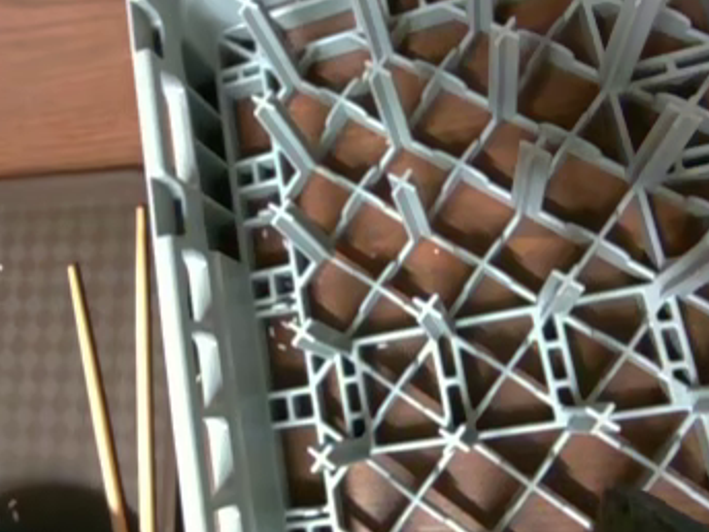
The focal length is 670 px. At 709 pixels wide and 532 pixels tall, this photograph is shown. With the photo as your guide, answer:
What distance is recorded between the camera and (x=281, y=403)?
1.163 ft

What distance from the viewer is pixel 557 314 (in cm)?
33.0

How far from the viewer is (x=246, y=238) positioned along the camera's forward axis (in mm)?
373

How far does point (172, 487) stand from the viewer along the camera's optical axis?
14.19 inches

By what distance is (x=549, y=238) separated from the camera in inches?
13.71

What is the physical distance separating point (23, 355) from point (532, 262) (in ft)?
1.007

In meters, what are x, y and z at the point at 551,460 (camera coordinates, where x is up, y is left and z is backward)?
(-0.091, -0.090, -0.322)

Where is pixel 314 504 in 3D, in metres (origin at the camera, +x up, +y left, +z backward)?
(-0.124, 0.021, -0.343)

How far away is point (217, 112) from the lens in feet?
1.275

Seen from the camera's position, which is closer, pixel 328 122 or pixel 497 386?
pixel 497 386

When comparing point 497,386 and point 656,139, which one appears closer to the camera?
point 656,139

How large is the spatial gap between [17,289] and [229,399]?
19.4cm

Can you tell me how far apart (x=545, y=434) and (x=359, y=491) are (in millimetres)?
95

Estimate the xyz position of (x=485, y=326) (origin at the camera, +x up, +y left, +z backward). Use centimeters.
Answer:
(-3.1, -6.3, -34.2)

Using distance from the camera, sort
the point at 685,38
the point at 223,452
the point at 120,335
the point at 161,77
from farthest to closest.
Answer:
the point at 120,335, the point at 685,38, the point at 161,77, the point at 223,452

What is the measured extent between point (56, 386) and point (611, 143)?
1.109 ft

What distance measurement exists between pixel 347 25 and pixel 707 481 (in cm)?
29.4

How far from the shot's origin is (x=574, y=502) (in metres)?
0.322

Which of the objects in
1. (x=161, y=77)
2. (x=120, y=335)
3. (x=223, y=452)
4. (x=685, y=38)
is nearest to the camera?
(x=223, y=452)

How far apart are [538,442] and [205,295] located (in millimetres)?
173

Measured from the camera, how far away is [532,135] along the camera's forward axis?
14.15 inches

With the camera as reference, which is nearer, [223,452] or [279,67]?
[223,452]

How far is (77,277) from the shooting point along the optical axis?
1.318 feet
